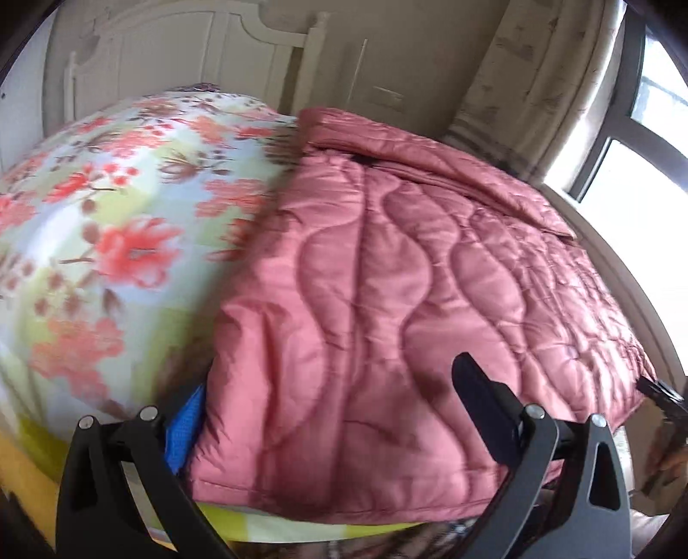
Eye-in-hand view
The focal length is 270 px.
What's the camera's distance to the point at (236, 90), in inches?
Somewhere near 35.1 in.
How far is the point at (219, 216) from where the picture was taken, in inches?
It's about 7.8 in away.
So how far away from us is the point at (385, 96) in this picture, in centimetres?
Looks like 101.7 cm.
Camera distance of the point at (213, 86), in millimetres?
Approximately 753 mm.
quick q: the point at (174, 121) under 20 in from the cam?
yes
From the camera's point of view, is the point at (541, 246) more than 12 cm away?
yes
